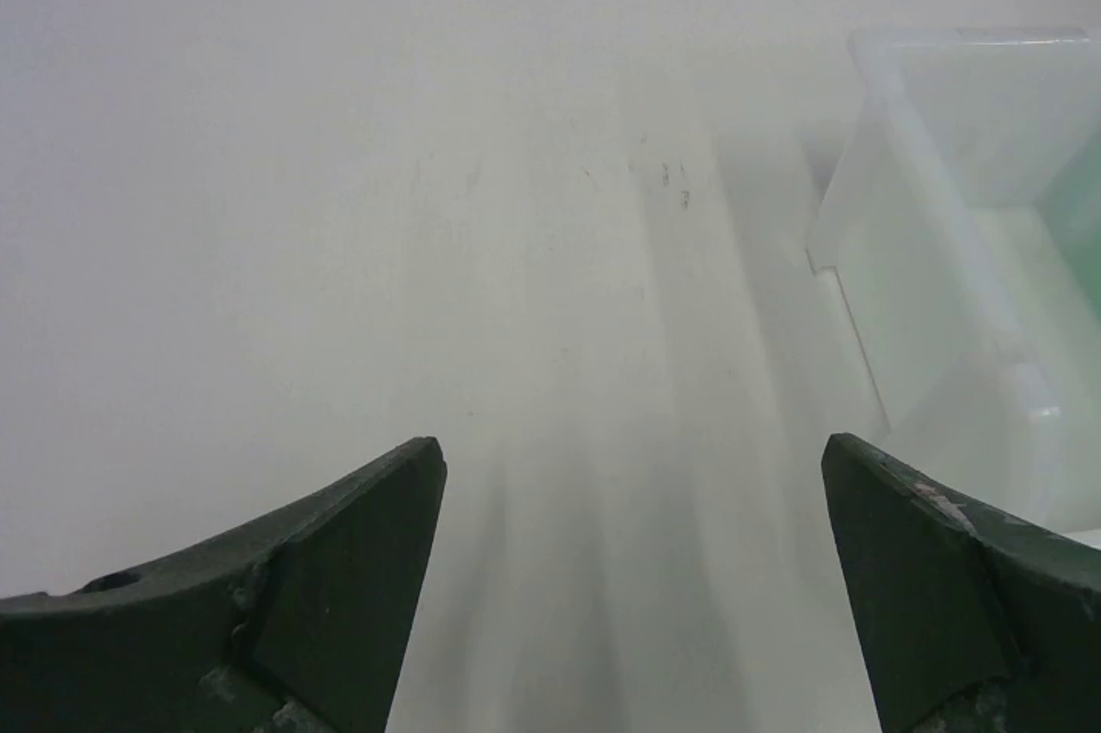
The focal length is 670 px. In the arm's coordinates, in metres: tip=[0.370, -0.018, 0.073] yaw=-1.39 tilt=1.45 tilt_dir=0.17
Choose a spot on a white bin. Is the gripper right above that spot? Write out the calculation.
White bin: pixel (1046, 237)
Where the gripper would land: (628, 540)
Error right in the picture ≈ 0.176 m
Error up in the picture ≈ 0.129 m
Picture right, in the arm's axes = (cos(yaw), sin(yaw)) = (cos(-1.39), sin(-1.39)) = (0.180, -0.984)
Picture up, in the arm's axes = (-sin(yaw), cos(yaw)) = (0.984, 0.180)
Move = error right × picture right + error up × picture up = 0.176 × (0.180, -0.984) + 0.129 × (0.984, 0.180) = (0.159, -0.150) m
Target = tip + move = (0.370, -0.018) + (0.159, -0.150) = (0.529, -0.168) m
Length of the move = √(0.159² + (-0.150)²) = 0.219 m
Lined up (within 0.02 m)? 0.219 ≥ 0.02, so no
